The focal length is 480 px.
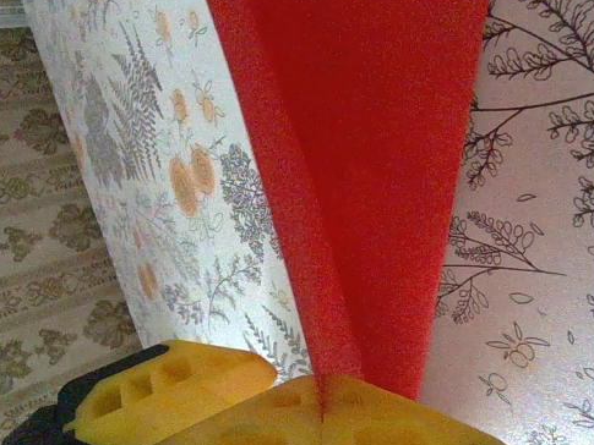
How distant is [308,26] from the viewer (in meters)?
0.14

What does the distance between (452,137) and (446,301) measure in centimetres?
5.2

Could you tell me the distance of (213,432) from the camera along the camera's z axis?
0.230 ft

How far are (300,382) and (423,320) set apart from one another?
0.07m

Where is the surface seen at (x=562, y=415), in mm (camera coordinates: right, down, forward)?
(69, 50, 121)

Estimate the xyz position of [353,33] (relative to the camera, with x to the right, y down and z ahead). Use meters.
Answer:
(0.016, -0.052, 0.130)

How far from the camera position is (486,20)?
0.351 feet

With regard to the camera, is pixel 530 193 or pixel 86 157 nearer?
pixel 530 193

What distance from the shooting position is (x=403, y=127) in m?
0.13

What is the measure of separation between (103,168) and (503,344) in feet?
1.50

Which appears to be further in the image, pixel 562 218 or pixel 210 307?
pixel 210 307

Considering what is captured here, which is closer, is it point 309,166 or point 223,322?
point 309,166

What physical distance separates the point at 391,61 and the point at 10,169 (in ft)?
2.18

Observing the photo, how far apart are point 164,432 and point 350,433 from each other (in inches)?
4.41

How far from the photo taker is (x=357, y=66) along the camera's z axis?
0.13 meters

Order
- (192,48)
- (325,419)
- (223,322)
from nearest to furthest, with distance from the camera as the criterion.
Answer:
(325,419) < (192,48) < (223,322)

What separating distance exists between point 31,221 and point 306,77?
619mm

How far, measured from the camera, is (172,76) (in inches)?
10.78

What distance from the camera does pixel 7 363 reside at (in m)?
0.61

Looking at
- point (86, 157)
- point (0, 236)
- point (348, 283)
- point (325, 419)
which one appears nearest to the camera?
point (325, 419)

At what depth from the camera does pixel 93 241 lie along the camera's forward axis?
0.68 meters

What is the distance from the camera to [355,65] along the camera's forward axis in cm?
13.3

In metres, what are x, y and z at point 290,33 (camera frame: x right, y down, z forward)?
(-0.002, -0.057, 0.143)
